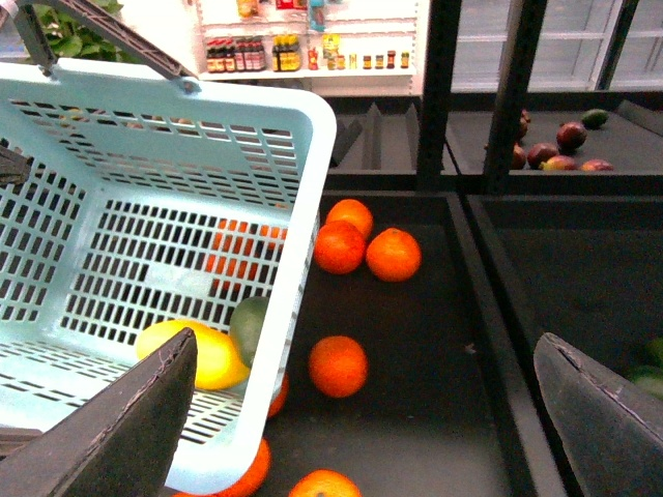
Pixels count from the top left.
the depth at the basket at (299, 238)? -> 0.289 metres
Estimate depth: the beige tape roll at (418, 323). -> I'd need a view that shows the beige tape roll, and this one doesn't.
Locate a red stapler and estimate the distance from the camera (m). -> I can't spot any red stapler.
